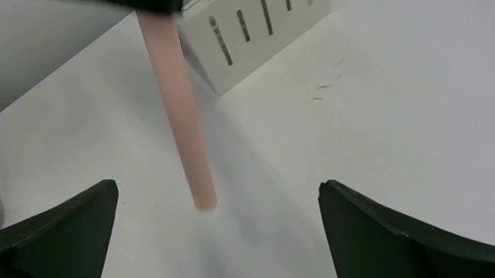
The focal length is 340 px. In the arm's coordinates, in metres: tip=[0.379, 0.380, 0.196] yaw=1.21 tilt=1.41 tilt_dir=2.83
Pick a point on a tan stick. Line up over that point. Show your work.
Tan stick: at (159, 31)
Where the gripper would land: (287, 270)
Offset right in the image ≈ -0.001 m
Offset up in the image ≈ 0.035 m
Image right, in the arm's axes = (cos(yaw), sin(yaw)) = (cos(1.21), sin(1.21)) = (0.353, 0.936)
Image up, in the arm's axes = (-sin(yaw), cos(yaw)) = (-0.936, 0.353)
Move = offset right × image right + offset up × image up = -0.001 × (0.353, 0.936) + 0.035 × (-0.936, 0.353) = (-0.033, 0.011) m
Target = tip + move = (0.379, 0.380) + (-0.033, 0.011) = (0.346, 0.391) m
Length of the move = √((-0.033)² + 0.011²) = 0.035 m
Lined up before moving (within 0.02 m)? 0.035 ≥ 0.02, so no
